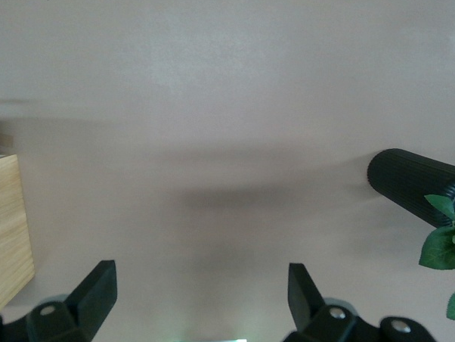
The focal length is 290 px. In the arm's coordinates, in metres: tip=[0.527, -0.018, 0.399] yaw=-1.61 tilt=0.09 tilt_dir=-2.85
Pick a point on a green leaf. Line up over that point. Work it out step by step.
Green leaf: at (441, 254)
Going straight down, the gripper lands at: (210, 151)
Offset right in the image ≈ 0.276 m
Offset up in the image ≈ -0.088 m
Image right, in the arm's axes = (cos(yaw), sin(yaw)) = (cos(-1.61), sin(-1.61)) = (-0.039, -0.999)
Image up, in the arm's axes = (-sin(yaw), cos(yaw)) = (0.999, -0.039)
Move = offset right × image right + offset up × image up = 0.276 × (-0.039, -0.999) + (-0.088) × (0.999, -0.039) = (-0.099, -0.272) m
Goal = tip + move = (0.527, -0.018) + (-0.099, -0.272) = (0.428, -0.290) m
Distance to move = √((-0.099)² + (-0.272)²) = 0.289 m
Lined up already (within 0.02 m)? 0.289 ≥ 0.02, so no
